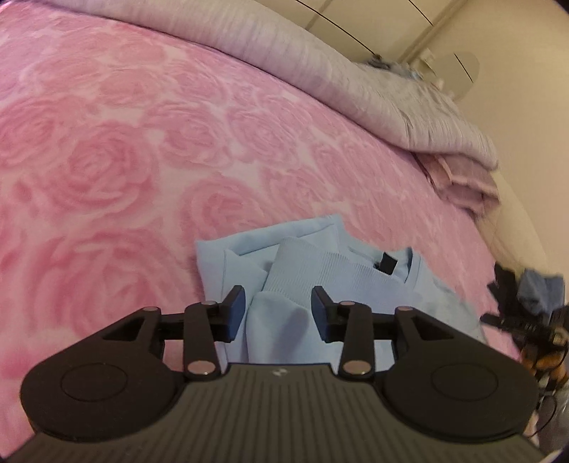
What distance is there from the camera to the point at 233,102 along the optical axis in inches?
15.55

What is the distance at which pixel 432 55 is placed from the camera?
1.474 m

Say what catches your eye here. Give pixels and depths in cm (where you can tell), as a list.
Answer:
- pink rose blanket (125, 160): 21.3 cm
- light-blue sweater (320, 274)

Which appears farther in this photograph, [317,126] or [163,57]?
[317,126]

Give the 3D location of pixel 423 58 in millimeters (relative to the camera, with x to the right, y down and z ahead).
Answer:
(1133, -1334, 1544)

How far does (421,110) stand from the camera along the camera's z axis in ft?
2.645

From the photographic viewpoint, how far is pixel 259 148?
35.6 centimetres

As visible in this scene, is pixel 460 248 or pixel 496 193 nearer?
pixel 460 248

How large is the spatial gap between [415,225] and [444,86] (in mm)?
1607

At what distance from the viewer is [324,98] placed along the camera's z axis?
24.43 inches

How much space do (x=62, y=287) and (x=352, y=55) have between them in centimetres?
221.4

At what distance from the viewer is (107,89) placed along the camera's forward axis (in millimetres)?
251

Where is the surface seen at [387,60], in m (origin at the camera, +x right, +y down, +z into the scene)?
(0.796, -1.228, 1.541)

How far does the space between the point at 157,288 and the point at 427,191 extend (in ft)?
2.732

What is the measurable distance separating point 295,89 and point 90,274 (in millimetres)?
600

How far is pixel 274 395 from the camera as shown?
0.052m

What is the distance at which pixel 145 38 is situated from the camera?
14.78 inches

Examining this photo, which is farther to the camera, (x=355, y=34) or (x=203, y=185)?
(x=355, y=34)
